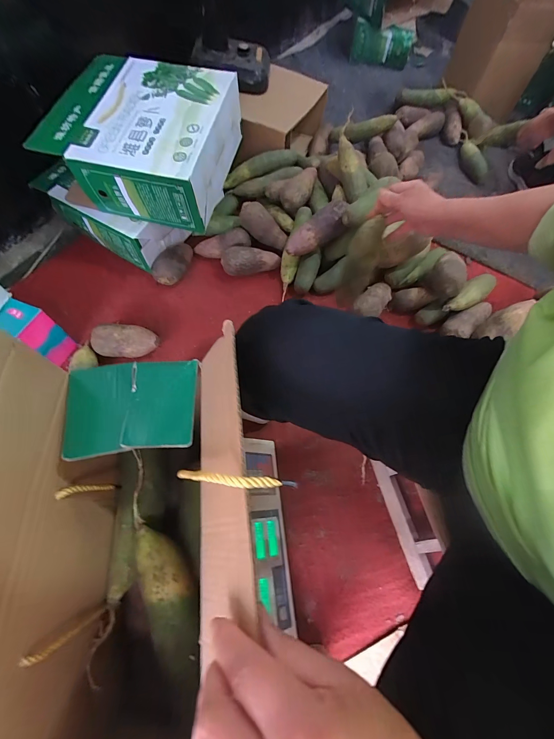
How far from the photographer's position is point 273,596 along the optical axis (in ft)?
1.653

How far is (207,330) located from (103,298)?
0.304 meters

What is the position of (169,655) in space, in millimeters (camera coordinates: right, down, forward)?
(-113, 301, 321)

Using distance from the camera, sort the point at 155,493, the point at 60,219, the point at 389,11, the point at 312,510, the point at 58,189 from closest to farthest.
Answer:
1. the point at 155,493
2. the point at 312,510
3. the point at 58,189
4. the point at 60,219
5. the point at 389,11

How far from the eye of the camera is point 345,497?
24.33 inches

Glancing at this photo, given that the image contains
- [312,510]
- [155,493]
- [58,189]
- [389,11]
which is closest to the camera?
[155,493]

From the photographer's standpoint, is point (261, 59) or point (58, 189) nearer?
point (58, 189)

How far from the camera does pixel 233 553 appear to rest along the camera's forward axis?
0.199 meters

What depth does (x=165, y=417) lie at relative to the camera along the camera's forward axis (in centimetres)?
29.1

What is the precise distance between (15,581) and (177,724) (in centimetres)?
26.7

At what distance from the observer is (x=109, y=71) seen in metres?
0.716

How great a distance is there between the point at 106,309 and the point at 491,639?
36.79 inches

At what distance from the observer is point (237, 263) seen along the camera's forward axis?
31.57 inches

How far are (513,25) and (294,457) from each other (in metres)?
1.548

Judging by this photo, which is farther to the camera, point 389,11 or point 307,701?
point 389,11

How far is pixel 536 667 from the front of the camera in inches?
13.02

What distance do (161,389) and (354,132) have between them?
116.7cm

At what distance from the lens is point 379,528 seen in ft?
1.956

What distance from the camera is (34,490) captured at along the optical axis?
282mm

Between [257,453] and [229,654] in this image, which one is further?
[257,453]

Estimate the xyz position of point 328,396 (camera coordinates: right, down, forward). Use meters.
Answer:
(0.053, 0.027, 0.311)

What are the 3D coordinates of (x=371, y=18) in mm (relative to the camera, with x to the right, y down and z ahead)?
(430, -1589, 1366)
